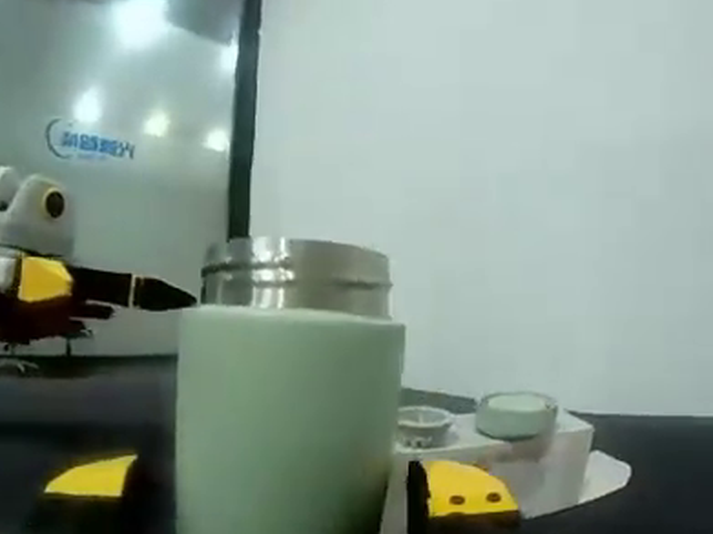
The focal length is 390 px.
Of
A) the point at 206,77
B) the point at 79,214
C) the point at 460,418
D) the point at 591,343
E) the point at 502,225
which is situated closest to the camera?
the point at 460,418

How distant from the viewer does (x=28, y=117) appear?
59.3cm

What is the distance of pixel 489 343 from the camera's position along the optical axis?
59.2 cm

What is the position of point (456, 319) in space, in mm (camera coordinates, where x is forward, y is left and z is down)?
(633, -171, 87)

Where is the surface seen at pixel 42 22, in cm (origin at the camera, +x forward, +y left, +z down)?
(58.3, 74.7, -65.6)

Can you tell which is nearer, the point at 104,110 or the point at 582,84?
the point at 582,84

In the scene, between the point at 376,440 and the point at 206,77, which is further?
the point at 206,77

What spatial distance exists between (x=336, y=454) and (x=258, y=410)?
20 millimetres

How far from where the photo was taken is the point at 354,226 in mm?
788

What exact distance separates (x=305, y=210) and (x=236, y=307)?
823 millimetres

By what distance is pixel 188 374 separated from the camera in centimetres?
8.1

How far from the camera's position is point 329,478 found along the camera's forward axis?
7.4cm

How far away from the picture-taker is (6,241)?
19.9 centimetres

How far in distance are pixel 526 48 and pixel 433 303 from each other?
0.495m

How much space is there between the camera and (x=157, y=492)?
0.226 m

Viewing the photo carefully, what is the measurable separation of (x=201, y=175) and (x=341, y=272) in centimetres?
99.1

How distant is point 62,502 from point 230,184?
1.045 metres

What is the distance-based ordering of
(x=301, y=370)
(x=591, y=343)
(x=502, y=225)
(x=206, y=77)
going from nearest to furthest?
1. (x=301, y=370)
2. (x=591, y=343)
3. (x=502, y=225)
4. (x=206, y=77)

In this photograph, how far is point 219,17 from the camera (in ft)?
3.292

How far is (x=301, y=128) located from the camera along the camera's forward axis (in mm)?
915

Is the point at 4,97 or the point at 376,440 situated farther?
the point at 4,97

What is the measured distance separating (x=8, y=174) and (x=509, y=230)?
64.4 centimetres

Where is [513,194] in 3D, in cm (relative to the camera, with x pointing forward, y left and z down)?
(58.4, -25.8, -11.8)
